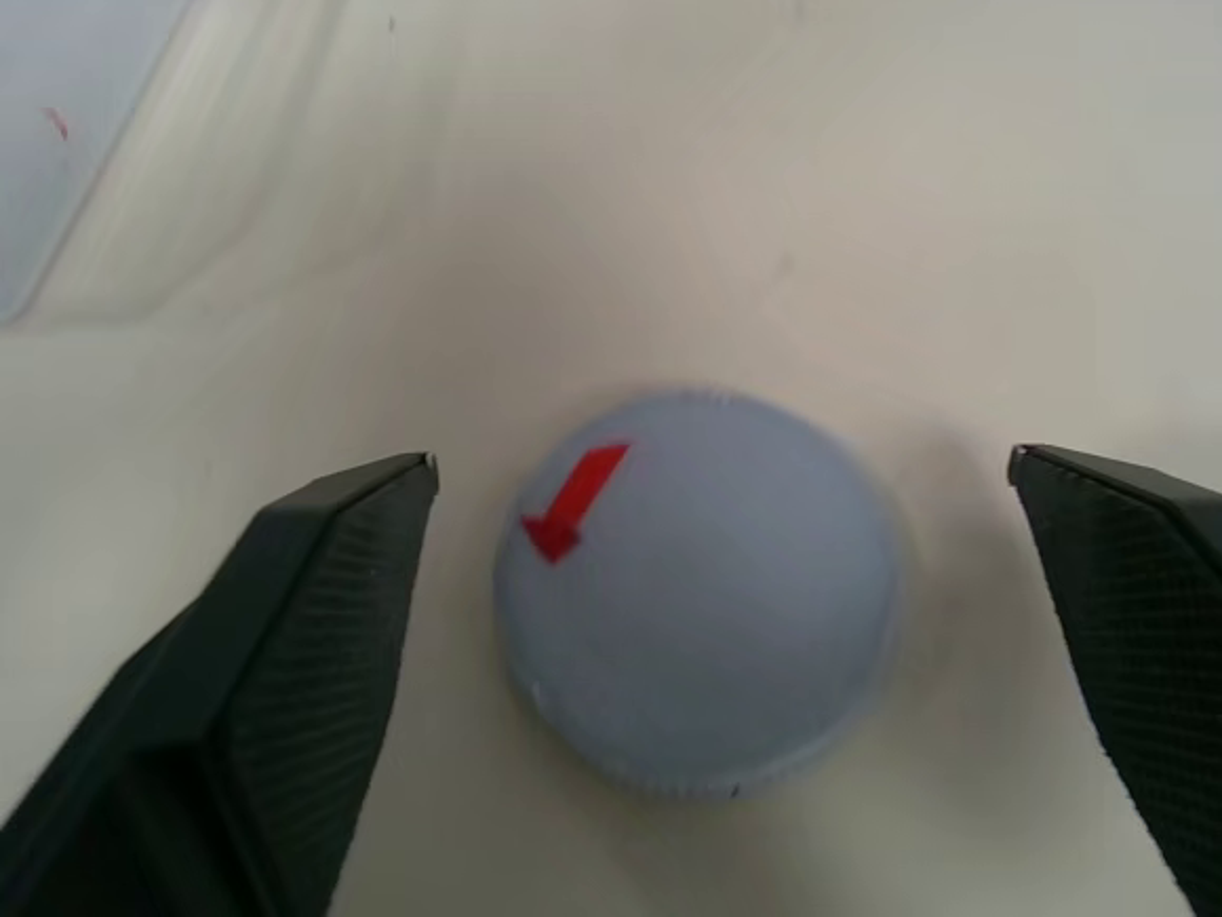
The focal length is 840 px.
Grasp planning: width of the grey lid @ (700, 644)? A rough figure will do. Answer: 5 cm wide.
